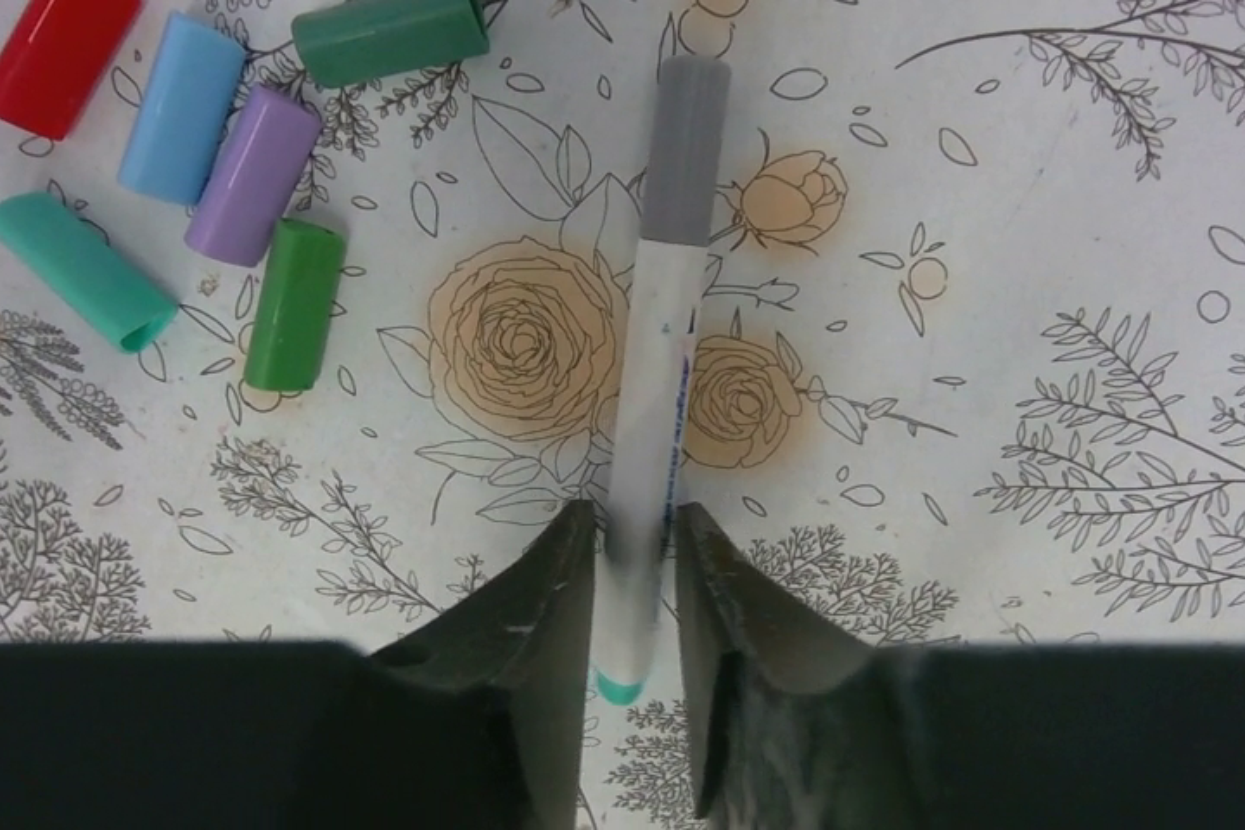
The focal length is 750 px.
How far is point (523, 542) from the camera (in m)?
0.154
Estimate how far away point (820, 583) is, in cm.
15.6
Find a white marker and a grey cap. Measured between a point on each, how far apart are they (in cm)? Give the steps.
White marker: pixel (654, 398), depth: about 13.7 cm
Grey cap: pixel (683, 147), depth: about 12.7 cm
Offset across the image: about 4.3 cm
Depth offset = 13.7 - 12.7 = 1.0 cm
Total distance = sqrt(offset across the image^2 + depth offset^2) = sqrt(4.3^2 + 1.0^2) = 4.4 cm
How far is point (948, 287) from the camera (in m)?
0.140
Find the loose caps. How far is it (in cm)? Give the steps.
Pixel: (246, 172)
Edges: (216, 261), (289, 98)
Size in the image = sqrt((289 - 216)^2 + (261 - 98)^2) = 179 px
Real size: about 3.1 cm
Depth = focal length * real size / size in the image = 750 * 3.1 / 179 = 13.0 cm
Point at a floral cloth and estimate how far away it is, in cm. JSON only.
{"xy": [1026, 348], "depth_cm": 14.3}
